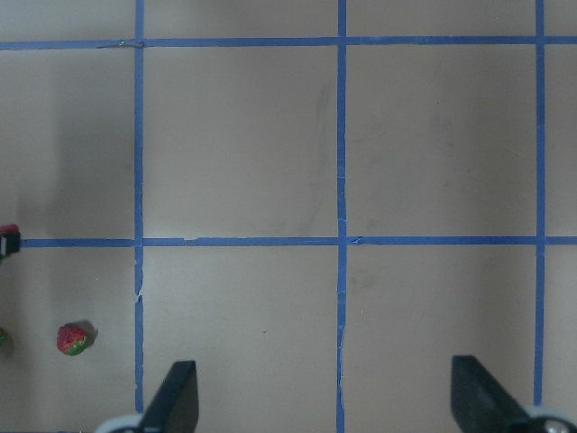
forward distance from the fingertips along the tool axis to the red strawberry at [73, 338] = 30.8 cm
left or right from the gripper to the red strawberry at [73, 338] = left
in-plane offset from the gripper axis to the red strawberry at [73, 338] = 26.5 cm left, then 11.5 cm down
